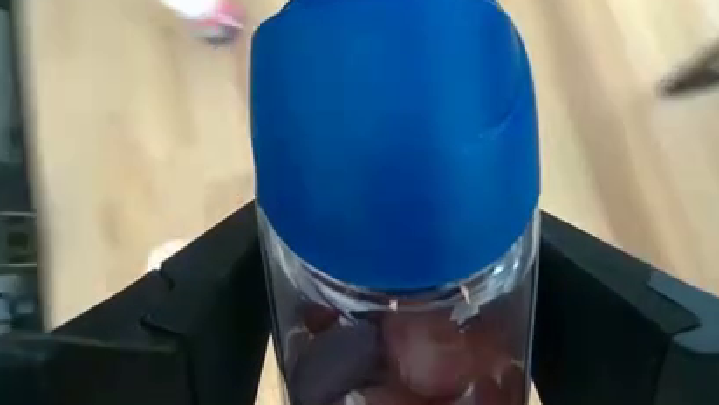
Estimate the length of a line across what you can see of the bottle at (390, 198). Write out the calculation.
Real size ≈ 3.9 cm
Edge pixels: (259, 204), (538, 193)
Apparent size = sqrt((538 - 259)^2 + (204 - 193)^2) = 279 px
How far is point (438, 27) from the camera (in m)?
0.08
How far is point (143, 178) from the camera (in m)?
0.48
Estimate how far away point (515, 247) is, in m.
0.08
